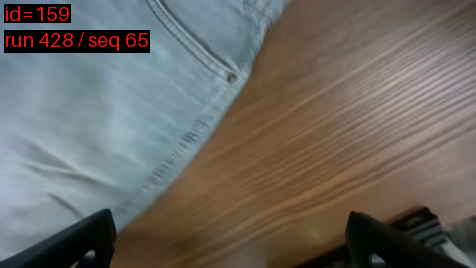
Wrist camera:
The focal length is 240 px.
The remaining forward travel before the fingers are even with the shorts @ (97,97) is 0.15 m.
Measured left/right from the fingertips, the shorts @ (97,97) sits 0.14 m to the left.
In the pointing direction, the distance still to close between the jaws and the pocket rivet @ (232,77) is 0.16 m.
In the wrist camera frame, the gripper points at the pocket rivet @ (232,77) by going up.
